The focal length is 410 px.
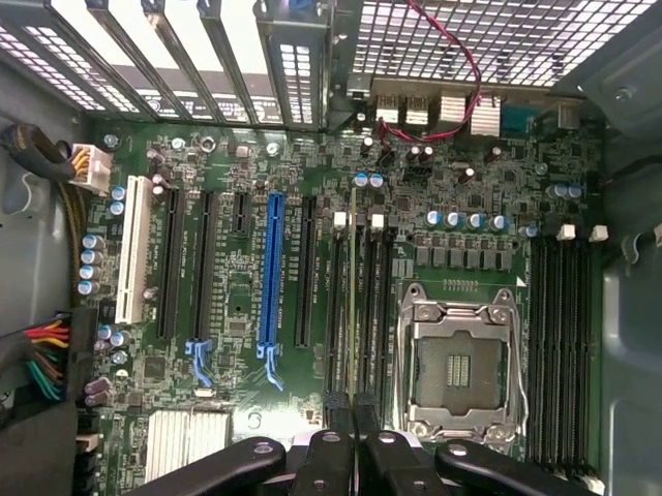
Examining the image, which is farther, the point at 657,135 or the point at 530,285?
the point at 530,285

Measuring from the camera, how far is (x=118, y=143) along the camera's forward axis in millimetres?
251

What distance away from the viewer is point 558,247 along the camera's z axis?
25.1 centimetres

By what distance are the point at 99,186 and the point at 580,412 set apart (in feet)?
1.047

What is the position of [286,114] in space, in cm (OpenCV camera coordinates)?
(-2.5, -7.9, 23.2)

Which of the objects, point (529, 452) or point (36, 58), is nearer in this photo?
point (36, 58)

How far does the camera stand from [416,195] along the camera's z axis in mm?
254

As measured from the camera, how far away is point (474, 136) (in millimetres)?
233

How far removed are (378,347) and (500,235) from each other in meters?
0.104

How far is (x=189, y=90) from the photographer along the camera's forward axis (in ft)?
0.688

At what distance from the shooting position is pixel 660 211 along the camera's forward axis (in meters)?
0.216

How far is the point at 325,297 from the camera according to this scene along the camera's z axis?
0.248 m

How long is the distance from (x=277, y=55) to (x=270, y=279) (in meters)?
0.124

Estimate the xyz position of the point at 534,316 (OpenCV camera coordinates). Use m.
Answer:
(0.125, 0.039, 0.248)

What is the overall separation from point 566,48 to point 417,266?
13.4 centimetres

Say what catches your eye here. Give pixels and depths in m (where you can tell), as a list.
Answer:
- processor socket (460, 365): 0.246 m
- ram (352, 300)

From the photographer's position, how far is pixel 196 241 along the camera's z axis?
0.813 feet
